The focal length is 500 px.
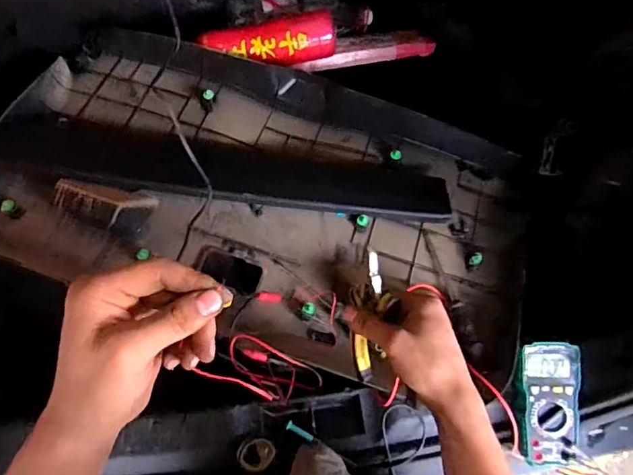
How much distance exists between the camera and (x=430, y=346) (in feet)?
1.412

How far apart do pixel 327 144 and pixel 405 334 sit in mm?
544

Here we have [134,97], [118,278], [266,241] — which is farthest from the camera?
[134,97]

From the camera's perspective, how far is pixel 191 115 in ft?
2.894

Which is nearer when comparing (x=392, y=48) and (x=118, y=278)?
(x=118, y=278)

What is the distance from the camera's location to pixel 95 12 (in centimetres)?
92.3

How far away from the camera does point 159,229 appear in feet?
2.606

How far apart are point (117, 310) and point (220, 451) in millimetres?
511

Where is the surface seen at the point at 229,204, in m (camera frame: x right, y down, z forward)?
(-0.142, -0.054, 0.807)

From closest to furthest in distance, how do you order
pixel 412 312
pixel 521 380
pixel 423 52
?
pixel 412 312 < pixel 521 380 < pixel 423 52

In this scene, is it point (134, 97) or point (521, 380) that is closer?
point (521, 380)

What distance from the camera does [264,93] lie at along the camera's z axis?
924mm

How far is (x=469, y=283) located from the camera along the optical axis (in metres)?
0.795

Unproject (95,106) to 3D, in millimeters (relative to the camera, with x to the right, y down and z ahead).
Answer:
(-392, -232, 869)

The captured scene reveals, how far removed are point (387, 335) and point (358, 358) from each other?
8.7 cm

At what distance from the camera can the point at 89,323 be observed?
27.5 centimetres

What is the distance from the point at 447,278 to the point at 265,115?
44.1cm

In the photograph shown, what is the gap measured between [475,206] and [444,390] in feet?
1.753

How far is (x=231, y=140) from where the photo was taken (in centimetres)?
87.2

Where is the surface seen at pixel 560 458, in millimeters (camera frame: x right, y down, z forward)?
(337, 304, 702)

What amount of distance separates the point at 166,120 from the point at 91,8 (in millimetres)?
268

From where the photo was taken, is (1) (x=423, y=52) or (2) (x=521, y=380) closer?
(2) (x=521, y=380)

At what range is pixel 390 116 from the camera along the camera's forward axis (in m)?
0.925
